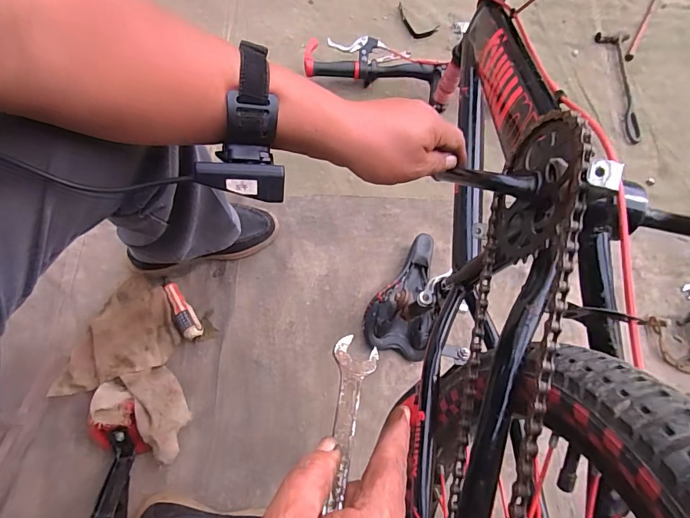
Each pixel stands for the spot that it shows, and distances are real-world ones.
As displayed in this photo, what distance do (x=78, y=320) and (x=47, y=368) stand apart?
91 mm

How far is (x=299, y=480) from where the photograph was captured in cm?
22.5

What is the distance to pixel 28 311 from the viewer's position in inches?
27.82

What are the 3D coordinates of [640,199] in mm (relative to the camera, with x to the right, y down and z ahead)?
(216, -43, 316)

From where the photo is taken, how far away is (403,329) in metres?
0.732

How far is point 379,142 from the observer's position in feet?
1.055

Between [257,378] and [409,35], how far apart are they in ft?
2.711

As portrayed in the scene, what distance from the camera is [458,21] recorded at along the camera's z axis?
0.944 meters

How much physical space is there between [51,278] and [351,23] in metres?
0.825

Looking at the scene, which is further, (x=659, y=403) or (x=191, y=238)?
(x=191, y=238)

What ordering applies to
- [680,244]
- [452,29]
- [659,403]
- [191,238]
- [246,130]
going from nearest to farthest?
[659,403]
[246,130]
[191,238]
[680,244]
[452,29]

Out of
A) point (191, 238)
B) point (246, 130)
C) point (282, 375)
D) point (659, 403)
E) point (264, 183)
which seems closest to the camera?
point (659, 403)

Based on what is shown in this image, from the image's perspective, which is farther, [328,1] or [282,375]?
[328,1]

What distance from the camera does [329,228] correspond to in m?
0.811

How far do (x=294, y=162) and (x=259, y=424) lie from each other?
0.497m

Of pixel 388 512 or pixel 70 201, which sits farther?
pixel 70 201

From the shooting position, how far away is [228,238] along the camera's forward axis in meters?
0.678

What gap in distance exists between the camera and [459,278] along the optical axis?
0.505m

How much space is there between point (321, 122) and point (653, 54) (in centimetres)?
103.6

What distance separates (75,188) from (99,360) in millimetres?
445

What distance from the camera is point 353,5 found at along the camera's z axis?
963 millimetres

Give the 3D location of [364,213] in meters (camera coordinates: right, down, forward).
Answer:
(0.036, -0.091, 0.825)

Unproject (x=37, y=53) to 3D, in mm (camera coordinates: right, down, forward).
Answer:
(-170, -113, 222)
